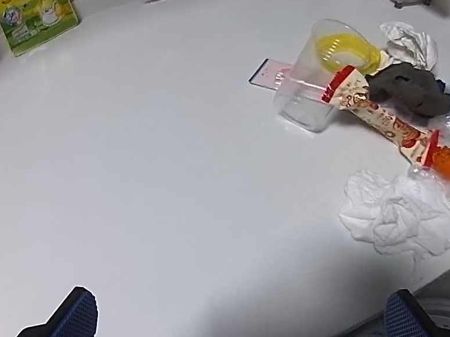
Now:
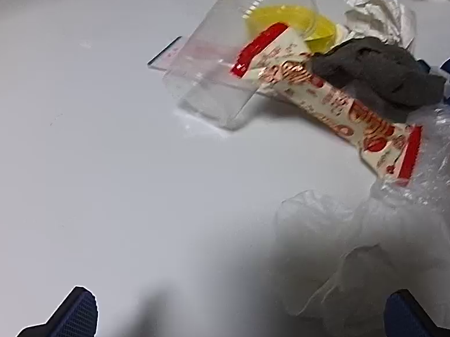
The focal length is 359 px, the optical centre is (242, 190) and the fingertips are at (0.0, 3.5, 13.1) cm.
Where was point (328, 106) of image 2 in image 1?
[380, 120]
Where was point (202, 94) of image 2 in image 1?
[296, 106]
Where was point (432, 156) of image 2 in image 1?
[445, 149]
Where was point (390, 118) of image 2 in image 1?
[417, 124]
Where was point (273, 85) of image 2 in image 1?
[347, 106]
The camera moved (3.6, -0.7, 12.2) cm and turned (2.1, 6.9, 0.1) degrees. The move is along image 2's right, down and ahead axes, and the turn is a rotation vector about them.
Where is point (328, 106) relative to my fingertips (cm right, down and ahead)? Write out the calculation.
In image 1: (380, 120)
Lens distortion: too large to triangulate
Depth ≈ 18.8 cm
Right of the camera ≈ 4.7 cm
Down from the camera ≈ -4.6 cm
From the fingertips = (right, down, depth) - fingertips = (4.7, -4.6, 18.8) - (0.0, 3.5, 13.1) = (4.7, -8.1, 5.7) cm
Would closing now pinch that exact spot? no
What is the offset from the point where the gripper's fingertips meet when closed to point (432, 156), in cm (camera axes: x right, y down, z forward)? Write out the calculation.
In image 1: (445, 149)
Lens distortion: too large to triangulate
Depth ≈ 19.8 cm
Right of the camera ≈ 11.7 cm
Down from the camera ≈ -2.1 cm
From the fingertips = (right, down, depth) - fingertips = (11.7, -2.1, 19.8) - (0.0, 3.5, 13.1) = (11.7, -5.6, 6.7) cm
Would closing now pinch that exact spot? no
